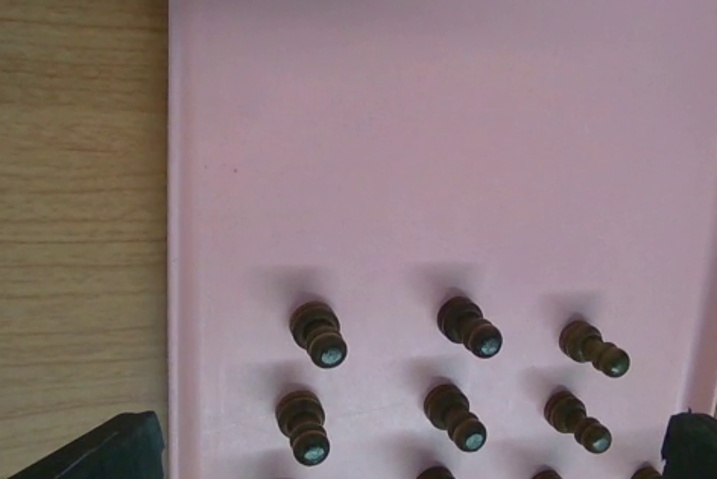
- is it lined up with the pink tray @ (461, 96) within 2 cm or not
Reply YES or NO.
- NO.
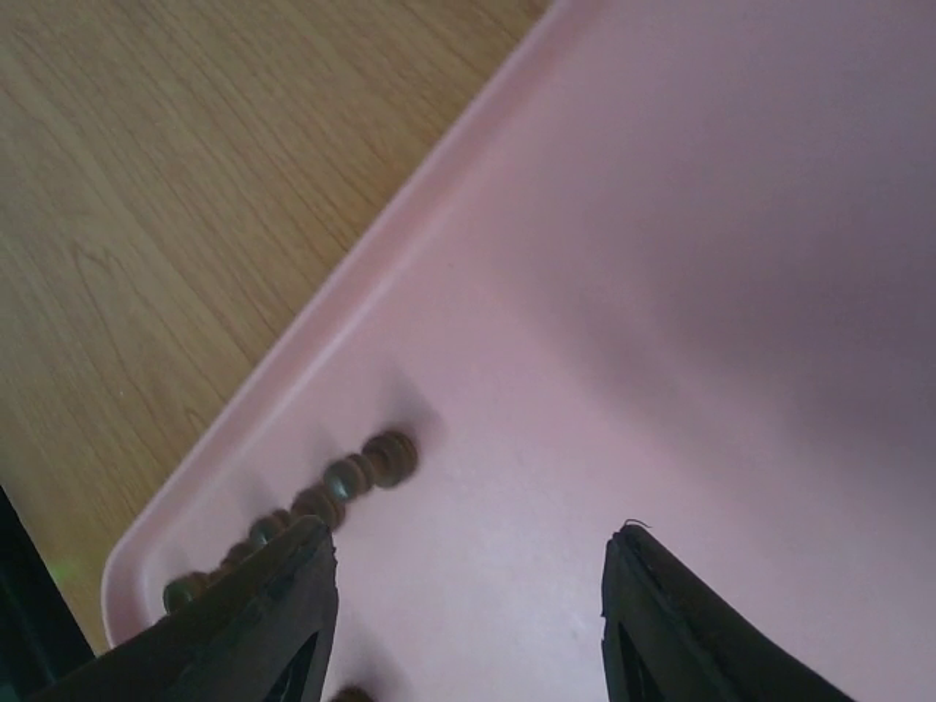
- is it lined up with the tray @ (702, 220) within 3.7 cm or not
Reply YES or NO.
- NO.
